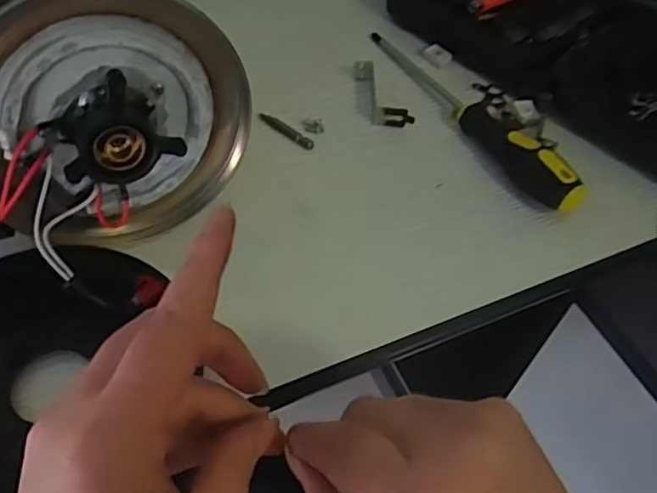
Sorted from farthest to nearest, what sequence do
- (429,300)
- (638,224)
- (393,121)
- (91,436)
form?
(393,121) → (638,224) → (429,300) → (91,436)

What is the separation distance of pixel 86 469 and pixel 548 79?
42.7 centimetres

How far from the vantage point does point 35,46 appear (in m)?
0.27

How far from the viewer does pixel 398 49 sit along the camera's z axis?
0.49 metres

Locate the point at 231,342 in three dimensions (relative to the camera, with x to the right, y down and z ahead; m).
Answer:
(-0.034, 0.034, 0.214)

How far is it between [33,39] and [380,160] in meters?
0.23

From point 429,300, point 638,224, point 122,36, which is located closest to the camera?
point 122,36

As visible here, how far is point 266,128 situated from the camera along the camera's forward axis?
0.42 metres

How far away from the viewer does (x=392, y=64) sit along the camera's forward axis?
47.9 cm

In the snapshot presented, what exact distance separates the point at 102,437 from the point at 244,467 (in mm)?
59

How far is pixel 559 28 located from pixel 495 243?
0.774 feet

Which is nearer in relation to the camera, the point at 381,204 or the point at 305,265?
the point at 305,265

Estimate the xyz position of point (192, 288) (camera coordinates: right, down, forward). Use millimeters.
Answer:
(-40, 12, 178)

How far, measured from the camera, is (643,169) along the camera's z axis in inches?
17.01

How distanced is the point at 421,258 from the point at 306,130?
12.6cm

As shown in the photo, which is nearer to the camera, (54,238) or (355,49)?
(54,238)

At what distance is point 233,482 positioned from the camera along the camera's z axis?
7.55 inches

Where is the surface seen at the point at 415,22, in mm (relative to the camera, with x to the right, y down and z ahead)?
(73, -189, 511)

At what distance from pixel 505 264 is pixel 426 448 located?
0.701 ft

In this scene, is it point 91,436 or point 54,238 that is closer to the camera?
point 91,436

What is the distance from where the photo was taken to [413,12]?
51.5 centimetres

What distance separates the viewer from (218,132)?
1.114ft

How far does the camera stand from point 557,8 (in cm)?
52.4
